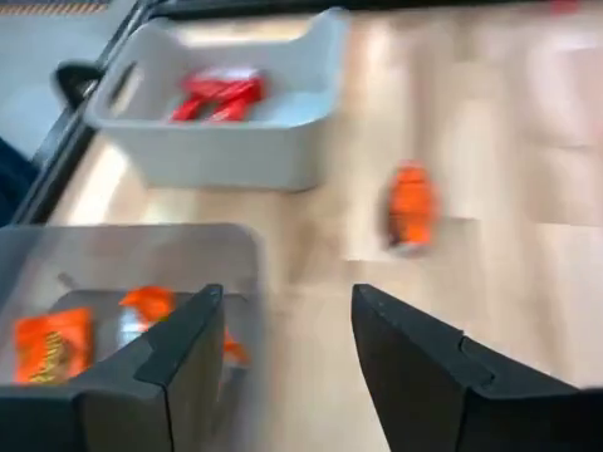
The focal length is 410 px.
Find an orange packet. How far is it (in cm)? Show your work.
Pixel: (54, 334)
Edges: (15, 345), (91, 345)
Span in the image = 91 - 15 = 76 px
Actual span: about 5.1 cm
Depth = focal length * actual span / span in the image = 410 * 5.1 / 76 = 27.5 cm
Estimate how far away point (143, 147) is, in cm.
32.5
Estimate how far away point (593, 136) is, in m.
0.31
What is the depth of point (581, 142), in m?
0.31
